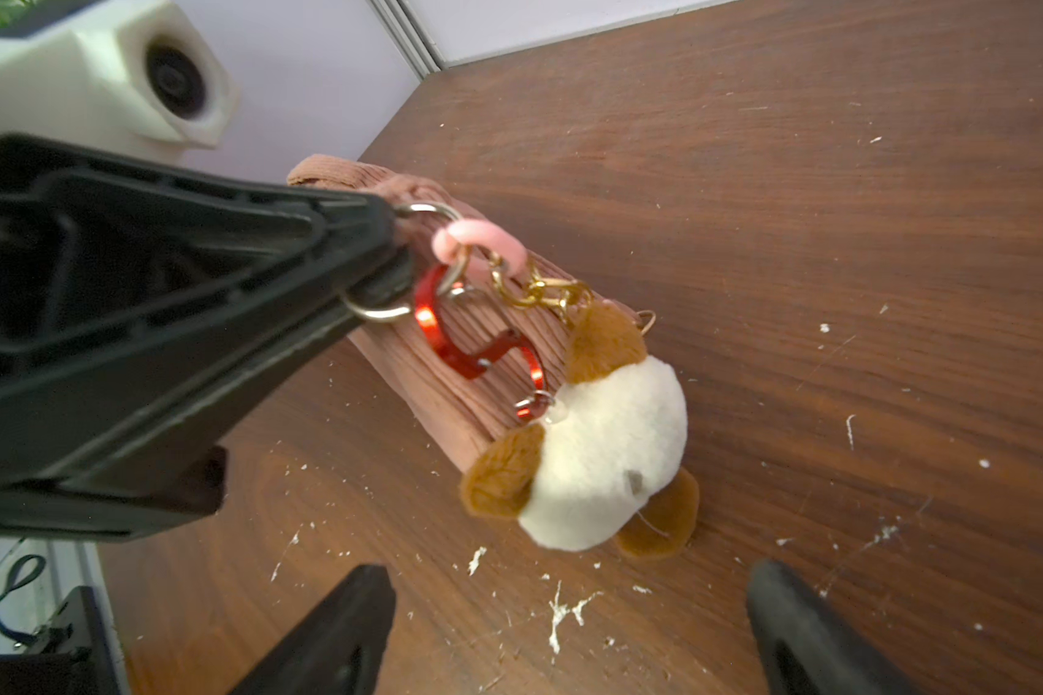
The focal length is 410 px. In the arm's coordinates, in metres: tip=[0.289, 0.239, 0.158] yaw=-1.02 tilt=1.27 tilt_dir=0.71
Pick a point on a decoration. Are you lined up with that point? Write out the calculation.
Decoration: at (606, 454)
Going straight down, the gripper lands at: (683, 660)
Offset right in the picture ≈ 0.007 m, after correcting for the viewing angle (in raw pixels, the point is left of the landing spot)
Offset up in the picture ≈ 0.037 m
Picture right, in the arm's axes = (cos(yaw), sin(yaw)) = (cos(-1.02), sin(-1.02)) = (0.523, -0.852)
Picture up, in the arm's axes = (-sin(yaw), cos(yaw)) = (0.852, 0.523)
Move = offset right × picture right + offset up × picture up = 0.007 × (0.523, -0.852) + 0.037 × (0.852, 0.523) = (0.035, 0.013) m
Target = tip + move = (0.289, 0.239) + (0.035, 0.013) = (0.324, 0.252) m
Distance to move = √(0.035² + 0.013²) = 0.037 m
Lined up (within 0.02 m)? 0.037 ≥ 0.02, so no
